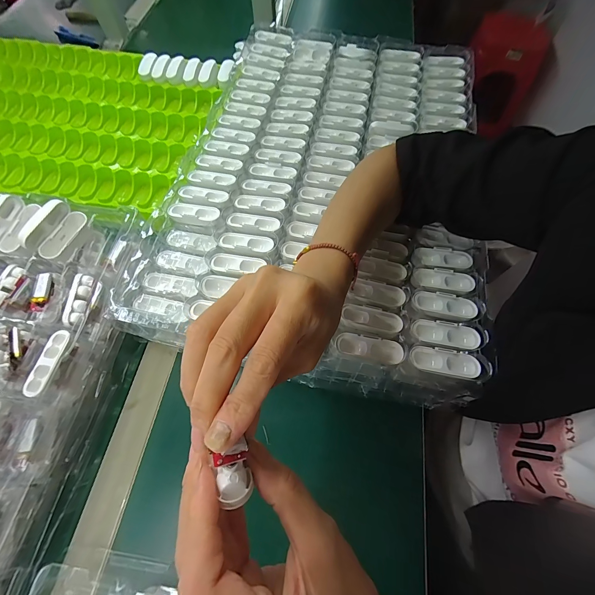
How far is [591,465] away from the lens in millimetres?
186

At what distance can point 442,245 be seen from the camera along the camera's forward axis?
13.65 inches

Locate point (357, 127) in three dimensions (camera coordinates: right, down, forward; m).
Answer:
(0.090, -0.257, 0.441)

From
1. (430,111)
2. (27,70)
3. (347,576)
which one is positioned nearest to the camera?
(347,576)

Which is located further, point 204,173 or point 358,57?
point 358,57

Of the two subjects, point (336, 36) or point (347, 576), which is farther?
point (336, 36)

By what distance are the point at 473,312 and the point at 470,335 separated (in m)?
0.029

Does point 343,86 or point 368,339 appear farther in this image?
point 343,86

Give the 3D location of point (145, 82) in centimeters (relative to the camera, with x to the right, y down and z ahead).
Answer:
(-29.2, -41.3, 56.0)

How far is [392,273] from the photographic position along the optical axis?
332mm

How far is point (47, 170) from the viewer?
47.6 centimetres

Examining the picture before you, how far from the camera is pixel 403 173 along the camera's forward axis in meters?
0.295

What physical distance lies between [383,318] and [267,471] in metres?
0.205

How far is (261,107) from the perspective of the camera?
0.460 metres

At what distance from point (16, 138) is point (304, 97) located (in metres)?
0.506

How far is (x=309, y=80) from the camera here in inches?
19.22

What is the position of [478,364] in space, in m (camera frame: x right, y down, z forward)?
(0.176, 0.065, 0.284)

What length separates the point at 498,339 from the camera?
0.930 ft

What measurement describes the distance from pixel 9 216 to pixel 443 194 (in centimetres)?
47.7

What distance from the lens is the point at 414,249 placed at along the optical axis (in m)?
0.346

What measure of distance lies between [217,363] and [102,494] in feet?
0.964

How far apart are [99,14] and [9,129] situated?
1.100ft

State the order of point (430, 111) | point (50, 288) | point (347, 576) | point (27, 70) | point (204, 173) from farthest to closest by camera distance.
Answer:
point (27, 70)
point (430, 111)
point (204, 173)
point (50, 288)
point (347, 576)
